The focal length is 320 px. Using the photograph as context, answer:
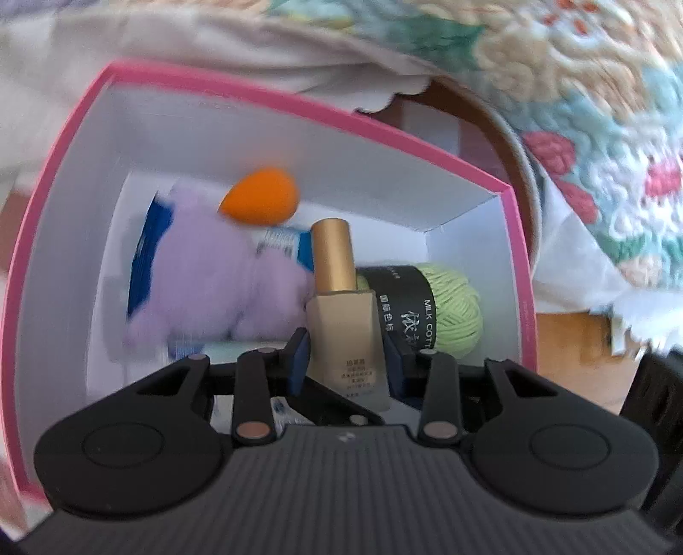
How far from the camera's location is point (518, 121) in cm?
18.5

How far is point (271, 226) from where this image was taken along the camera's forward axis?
21.3cm

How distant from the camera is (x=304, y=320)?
0.580 feet

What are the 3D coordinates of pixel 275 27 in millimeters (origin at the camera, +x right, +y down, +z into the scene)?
(-44, -155, 162)

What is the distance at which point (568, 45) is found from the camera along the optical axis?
105 millimetres

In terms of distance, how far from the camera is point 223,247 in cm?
16.8

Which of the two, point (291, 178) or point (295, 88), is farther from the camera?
point (295, 88)

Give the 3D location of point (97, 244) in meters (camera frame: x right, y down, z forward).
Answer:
(-0.155, -0.013, 0.157)

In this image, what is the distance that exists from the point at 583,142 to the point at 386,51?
0.485 ft

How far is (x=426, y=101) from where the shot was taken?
0.24 m

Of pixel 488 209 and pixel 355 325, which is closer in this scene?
pixel 355 325

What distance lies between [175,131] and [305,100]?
79mm

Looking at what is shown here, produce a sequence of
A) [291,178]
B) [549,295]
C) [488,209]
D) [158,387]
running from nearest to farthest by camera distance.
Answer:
[158,387] → [291,178] → [488,209] → [549,295]

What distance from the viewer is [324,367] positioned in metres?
0.14

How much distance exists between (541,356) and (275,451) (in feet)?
1.47

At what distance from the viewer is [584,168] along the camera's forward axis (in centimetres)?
17.7

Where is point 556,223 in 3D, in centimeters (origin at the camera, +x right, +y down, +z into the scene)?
(18.4, -3.7, 23.2)

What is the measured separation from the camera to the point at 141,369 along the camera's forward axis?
0.534 ft

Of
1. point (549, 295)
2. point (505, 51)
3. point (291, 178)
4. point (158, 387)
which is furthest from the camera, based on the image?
point (549, 295)

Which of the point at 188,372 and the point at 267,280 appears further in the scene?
the point at 267,280

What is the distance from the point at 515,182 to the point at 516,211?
37mm

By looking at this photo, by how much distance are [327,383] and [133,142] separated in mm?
183

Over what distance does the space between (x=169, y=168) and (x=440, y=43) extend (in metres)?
0.20
